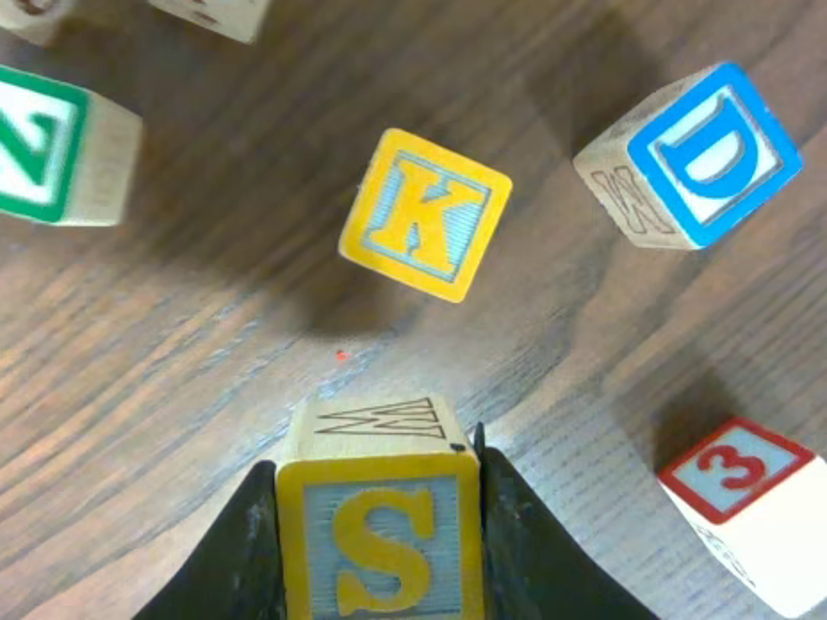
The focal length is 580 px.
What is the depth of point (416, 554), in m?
0.085
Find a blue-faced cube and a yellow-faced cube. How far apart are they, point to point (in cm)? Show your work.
Blue-faced cube: pixel (694, 159), depth: about 12.6 cm
Yellow-faced cube: pixel (432, 198), depth: about 12.6 cm
Offset in the image plane: about 5.8 cm
Depth offset = 12.6 - 12.6 = 0.0 cm
Distance = sqrt(offset in the image plane^2 + depth offset^2) = sqrt(5.8^2 + 0.0^2) = 5.8 cm
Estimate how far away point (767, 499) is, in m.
0.135
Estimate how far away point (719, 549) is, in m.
0.151
